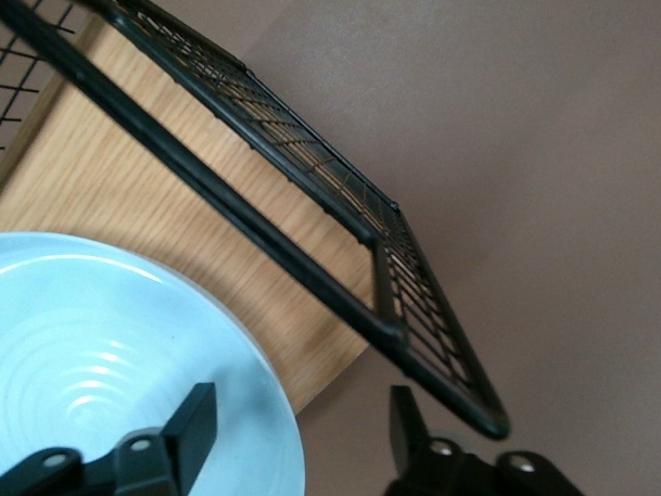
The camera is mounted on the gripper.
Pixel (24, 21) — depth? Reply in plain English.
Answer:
It's roughly 65 millimeters from the lens.
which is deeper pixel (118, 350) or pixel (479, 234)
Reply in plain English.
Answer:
Pixel (479, 234) is farther.
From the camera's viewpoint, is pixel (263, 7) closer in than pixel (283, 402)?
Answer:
no
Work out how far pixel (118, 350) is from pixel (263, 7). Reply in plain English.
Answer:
Roughly 240 millimeters.
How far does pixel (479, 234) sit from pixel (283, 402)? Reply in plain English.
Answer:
They're about 208 millimeters apart.
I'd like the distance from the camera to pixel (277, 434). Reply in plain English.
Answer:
Approximately 170 millimeters.
